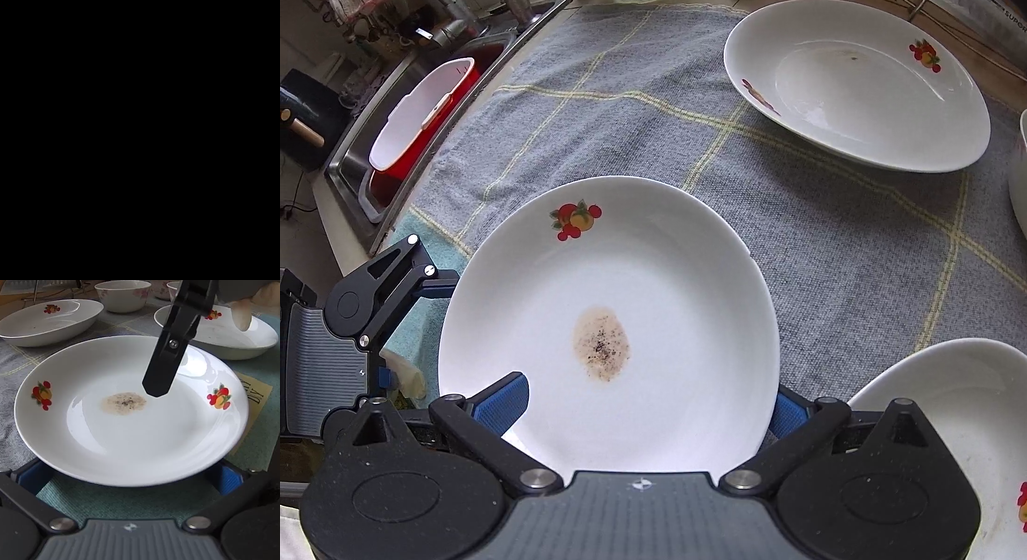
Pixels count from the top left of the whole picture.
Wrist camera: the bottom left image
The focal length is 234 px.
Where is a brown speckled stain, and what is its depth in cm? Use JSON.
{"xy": [124, 403], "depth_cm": 20.1}
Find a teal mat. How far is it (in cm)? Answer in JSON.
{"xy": [257, 422], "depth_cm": 18.4}
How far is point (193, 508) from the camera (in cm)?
12.6
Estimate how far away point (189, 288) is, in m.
0.108
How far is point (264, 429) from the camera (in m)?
0.176
